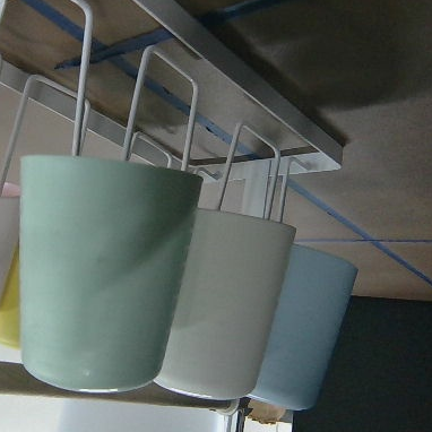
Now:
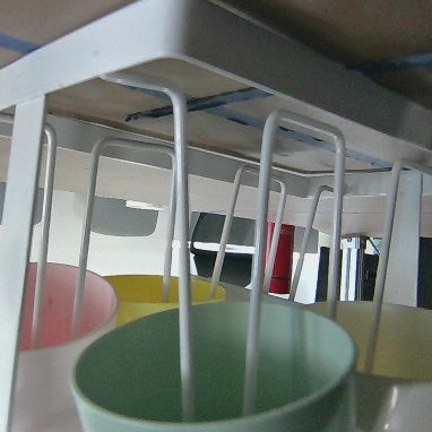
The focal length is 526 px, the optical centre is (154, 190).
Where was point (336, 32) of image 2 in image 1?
out of view
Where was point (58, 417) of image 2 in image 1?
out of view
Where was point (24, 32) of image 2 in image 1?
out of view
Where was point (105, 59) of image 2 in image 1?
out of view
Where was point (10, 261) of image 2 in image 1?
out of view
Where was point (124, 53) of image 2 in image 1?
out of view
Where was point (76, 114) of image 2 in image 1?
[18, 60]
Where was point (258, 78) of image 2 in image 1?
out of view
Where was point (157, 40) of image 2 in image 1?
out of view
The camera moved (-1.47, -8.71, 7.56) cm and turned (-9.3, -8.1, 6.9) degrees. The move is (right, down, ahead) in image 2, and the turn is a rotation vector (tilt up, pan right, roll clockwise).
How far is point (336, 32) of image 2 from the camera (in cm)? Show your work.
Match in image 1: out of view, so can't triangulate
Depth ≈ 12.4 cm
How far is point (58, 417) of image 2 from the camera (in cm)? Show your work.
Match in image 1: out of view, so can't triangulate
Depth ≈ 19.6 cm
